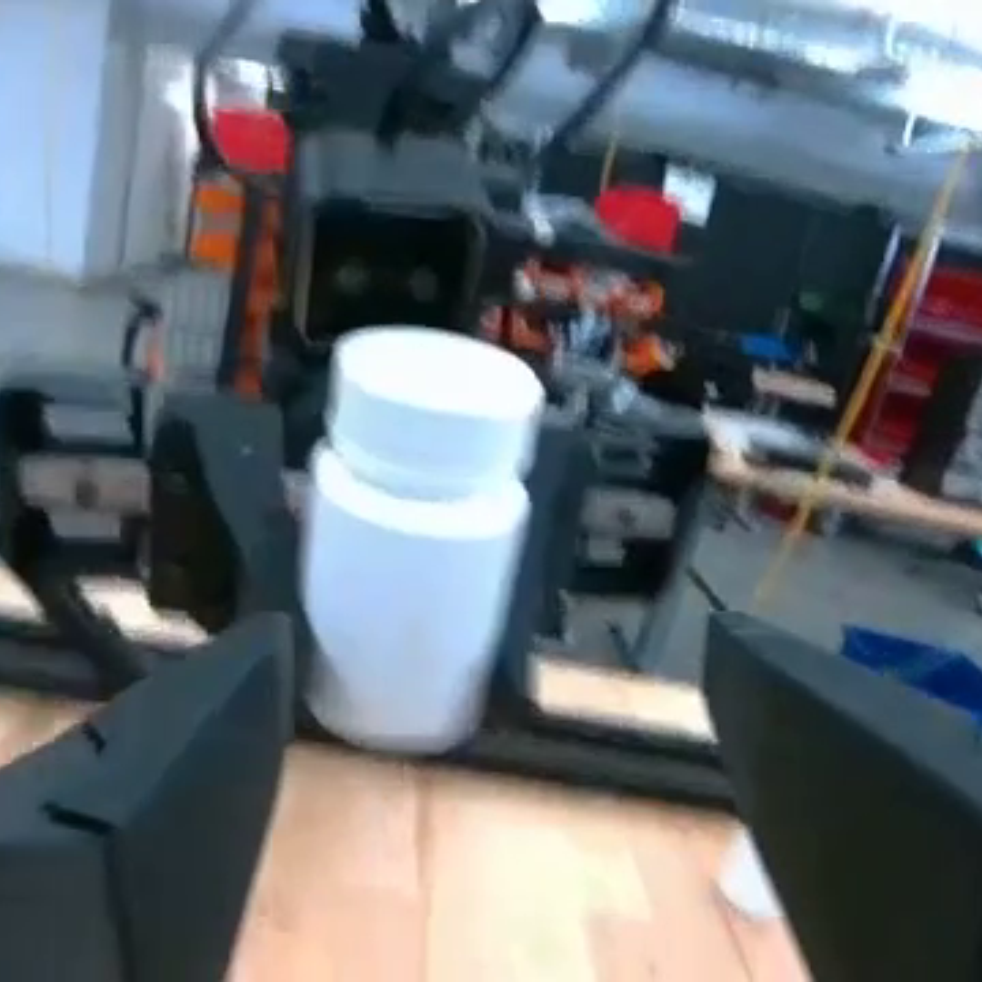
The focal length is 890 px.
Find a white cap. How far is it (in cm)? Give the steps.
Position in the image: (437, 394)
Edge pixels: (328, 411), (541, 411)
Apparent span = 541 - 328 = 213 px
True span ~ 3.6 cm
Distance from the camera = focal length * true span / apparent span = 890 * 3.6 / 213 = 15.0 cm
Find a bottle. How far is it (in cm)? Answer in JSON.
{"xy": [418, 503], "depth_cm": 14.9}
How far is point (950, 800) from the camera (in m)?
0.06
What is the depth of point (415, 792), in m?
0.57
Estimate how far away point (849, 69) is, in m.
4.51
